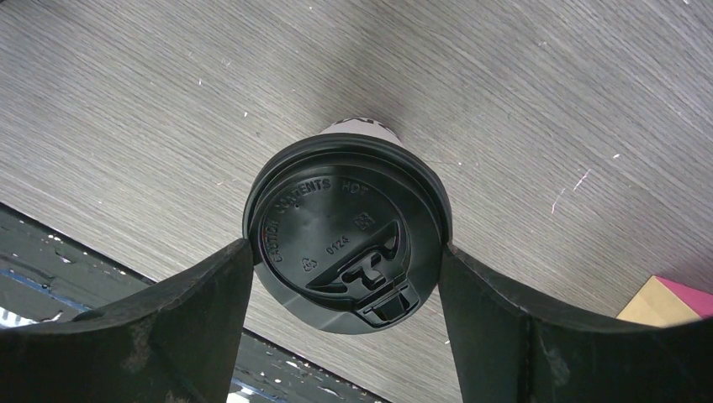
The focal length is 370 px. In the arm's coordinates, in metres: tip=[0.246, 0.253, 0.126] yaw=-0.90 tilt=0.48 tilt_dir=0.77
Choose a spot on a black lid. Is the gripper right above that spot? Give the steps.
Black lid: pixel (347, 230)
Where the gripper would land: (344, 250)
Error right in the image ~ 0.002 m
Error up in the image ~ 0.012 m
Image right, in the arm's axes = (cos(yaw), sin(yaw)) = (cos(-0.90), sin(-0.90)) = (0.622, -0.783)
Image up, in the arm's axes = (-sin(yaw), cos(yaw)) = (0.783, 0.622)
Move = error right * image right + error up * image up = 0.002 * (0.622, -0.783) + 0.012 * (0.783, 0.622) = (0.011, 0.006) m
Goal = tip + move = (0.246, 0.253) + (0.011, 0.006) = (0.257, 0.259) m
Distance to move = sqrt(0.011**2 + 0.006**2) = 0.013 m
Lined up (within 0.02 m)? 0.013 < 0.02, so yes
